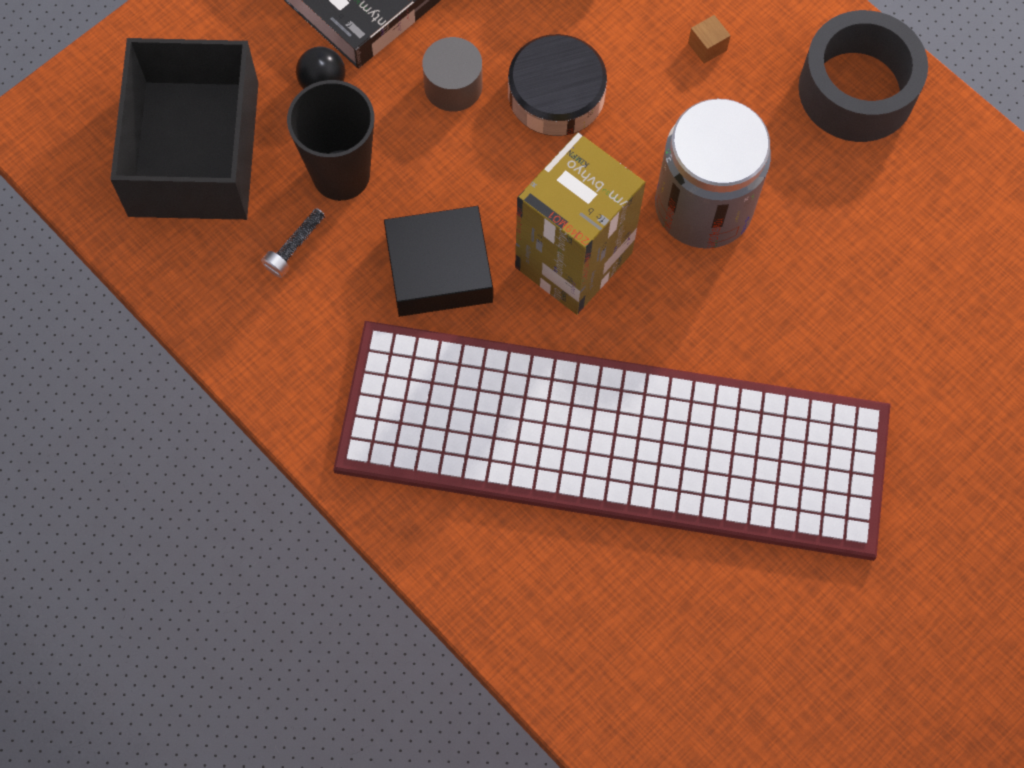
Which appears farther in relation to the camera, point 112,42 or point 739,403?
point 112,42

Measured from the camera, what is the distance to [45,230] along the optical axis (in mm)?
2270

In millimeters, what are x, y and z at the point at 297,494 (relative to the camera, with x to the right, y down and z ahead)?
(-279, 144, 2144)

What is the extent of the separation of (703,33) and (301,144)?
37.6 cm

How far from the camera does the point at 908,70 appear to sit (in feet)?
4.654

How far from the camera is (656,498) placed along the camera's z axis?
51.24 inches

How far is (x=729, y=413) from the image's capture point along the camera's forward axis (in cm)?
132.7

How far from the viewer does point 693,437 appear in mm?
1319

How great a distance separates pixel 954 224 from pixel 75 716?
49.01 inches

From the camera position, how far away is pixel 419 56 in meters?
1.456

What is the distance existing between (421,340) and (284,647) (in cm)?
84.4

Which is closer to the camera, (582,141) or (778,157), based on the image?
(582,141)

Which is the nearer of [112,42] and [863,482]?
[863,482]

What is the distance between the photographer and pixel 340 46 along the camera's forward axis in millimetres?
1451

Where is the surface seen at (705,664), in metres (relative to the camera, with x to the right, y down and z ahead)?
(0.150, 0.217, 1.274)

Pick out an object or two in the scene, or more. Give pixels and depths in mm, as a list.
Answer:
- keyboard (616, 440): 1318 mm
- jar (712, 173): 1289 mm

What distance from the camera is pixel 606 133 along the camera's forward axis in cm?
143.2

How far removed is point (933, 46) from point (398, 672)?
3.871 feet
